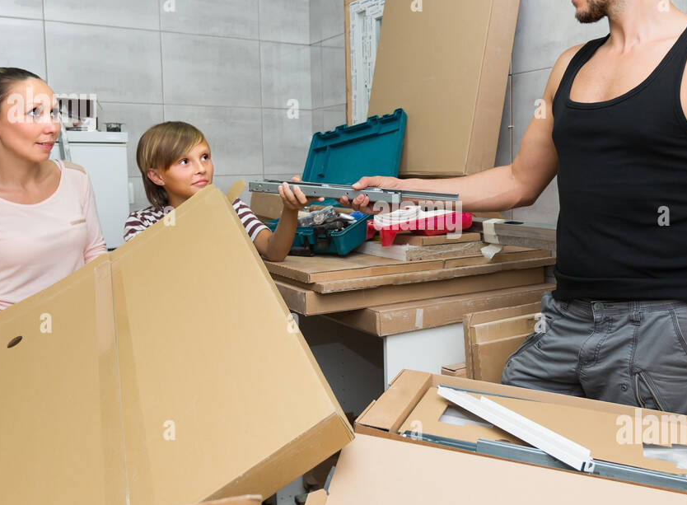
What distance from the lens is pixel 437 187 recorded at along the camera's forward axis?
5.52 feet

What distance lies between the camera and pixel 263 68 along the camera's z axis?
3.78 meters

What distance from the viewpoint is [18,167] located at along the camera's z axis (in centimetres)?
162

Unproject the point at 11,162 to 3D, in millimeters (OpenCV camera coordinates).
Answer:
(-758, -206, 1612)

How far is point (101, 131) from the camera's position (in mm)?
2989

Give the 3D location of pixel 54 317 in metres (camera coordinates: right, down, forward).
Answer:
(-0.46, 0.11, 1.12)

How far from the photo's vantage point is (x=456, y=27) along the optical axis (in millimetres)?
2233

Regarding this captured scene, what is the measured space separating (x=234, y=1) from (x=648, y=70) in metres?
2.97

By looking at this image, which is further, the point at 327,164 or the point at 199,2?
the point at 199,2

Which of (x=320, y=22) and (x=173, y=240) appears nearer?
(x=173, y=240)

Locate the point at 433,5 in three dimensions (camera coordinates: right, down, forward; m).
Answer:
(0.33, -0.89, 2.36)

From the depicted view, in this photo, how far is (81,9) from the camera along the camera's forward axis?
11.0 ft

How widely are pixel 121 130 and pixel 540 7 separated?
2090 mm

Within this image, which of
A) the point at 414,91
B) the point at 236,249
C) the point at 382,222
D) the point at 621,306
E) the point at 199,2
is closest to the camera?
the point at 236,249

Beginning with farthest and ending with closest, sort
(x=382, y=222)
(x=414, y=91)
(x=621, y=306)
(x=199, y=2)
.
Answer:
(x=199, y=2) > (x=414, y=91) > (x=382, y=222) > (x=621, y=306)

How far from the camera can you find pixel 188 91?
11.8 ft

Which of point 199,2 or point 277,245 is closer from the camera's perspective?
point 277,245

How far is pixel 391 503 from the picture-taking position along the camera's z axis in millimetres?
791

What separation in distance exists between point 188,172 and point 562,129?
3.53 feet

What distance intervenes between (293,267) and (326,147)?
3.12 ft

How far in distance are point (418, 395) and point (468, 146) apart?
4.09ft

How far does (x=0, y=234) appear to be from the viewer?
1544 millimetres

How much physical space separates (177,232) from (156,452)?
44 centimetres
